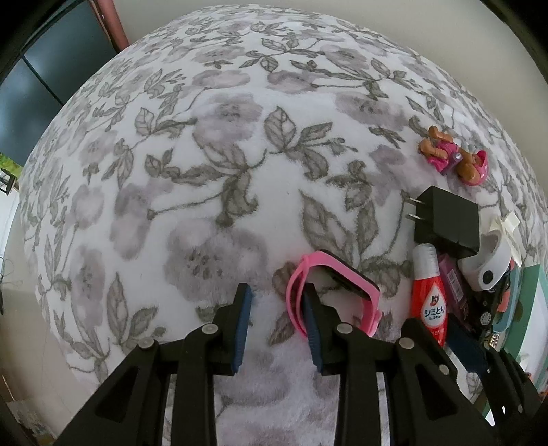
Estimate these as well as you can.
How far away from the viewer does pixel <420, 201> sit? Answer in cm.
12.6 centimeters
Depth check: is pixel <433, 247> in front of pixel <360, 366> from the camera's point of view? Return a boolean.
false
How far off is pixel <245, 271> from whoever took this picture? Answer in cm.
12.9 centimeters
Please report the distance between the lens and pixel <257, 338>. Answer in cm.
11.9 centimeters
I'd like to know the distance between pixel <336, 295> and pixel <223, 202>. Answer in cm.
9.7 centimeters
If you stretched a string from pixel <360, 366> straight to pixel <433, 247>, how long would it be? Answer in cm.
10.8 centimeters
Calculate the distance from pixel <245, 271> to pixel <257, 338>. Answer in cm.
4.3 centimeters
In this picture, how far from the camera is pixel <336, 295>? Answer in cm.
12.4 centimeters
